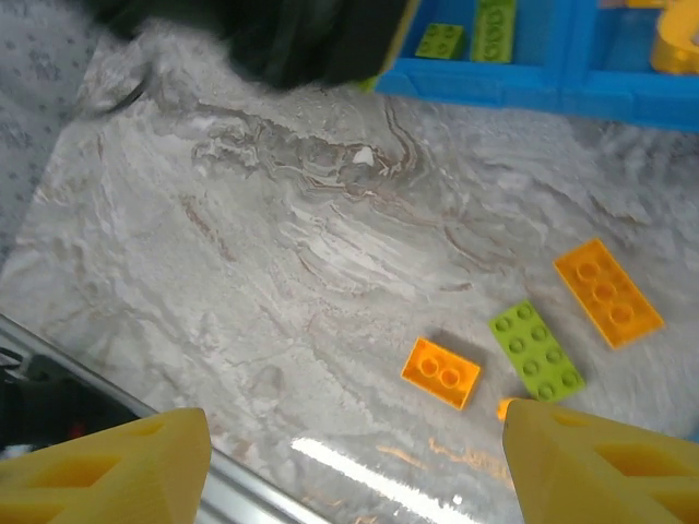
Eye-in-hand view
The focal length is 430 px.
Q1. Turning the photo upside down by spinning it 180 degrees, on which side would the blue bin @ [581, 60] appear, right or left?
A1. left

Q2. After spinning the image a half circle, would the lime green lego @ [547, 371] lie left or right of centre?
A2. left

